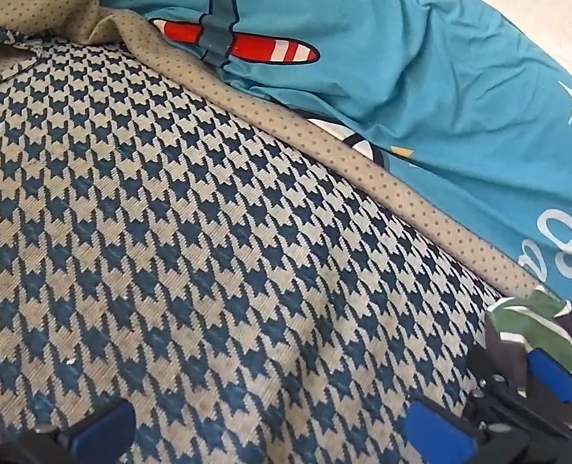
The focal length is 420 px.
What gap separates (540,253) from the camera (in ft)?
1.080

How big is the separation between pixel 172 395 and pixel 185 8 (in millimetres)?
346

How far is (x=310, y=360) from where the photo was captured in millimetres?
223

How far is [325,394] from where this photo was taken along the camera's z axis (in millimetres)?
217

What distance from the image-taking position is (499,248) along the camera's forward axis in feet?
1.088

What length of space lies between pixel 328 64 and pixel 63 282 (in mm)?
269

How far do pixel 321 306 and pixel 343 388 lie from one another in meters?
0.051

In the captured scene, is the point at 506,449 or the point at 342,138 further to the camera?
the point at 342,138

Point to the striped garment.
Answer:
[543, 323]

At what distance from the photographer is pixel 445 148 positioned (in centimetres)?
33.4

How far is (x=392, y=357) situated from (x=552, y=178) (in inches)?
8.56

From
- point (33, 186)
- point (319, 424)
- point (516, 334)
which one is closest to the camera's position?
point (319, 424)

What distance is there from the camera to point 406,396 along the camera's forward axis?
0.234m

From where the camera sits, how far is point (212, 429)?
18.4 cm

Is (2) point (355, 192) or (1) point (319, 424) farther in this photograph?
(2) point (355, 192)

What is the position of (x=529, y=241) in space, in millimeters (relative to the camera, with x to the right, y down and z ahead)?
(216, 0, 330)

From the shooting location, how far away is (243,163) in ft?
0.999

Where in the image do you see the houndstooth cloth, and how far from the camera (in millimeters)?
(150, 227), 242 millimeters

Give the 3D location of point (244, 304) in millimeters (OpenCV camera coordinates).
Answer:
(-24, 41, 234)
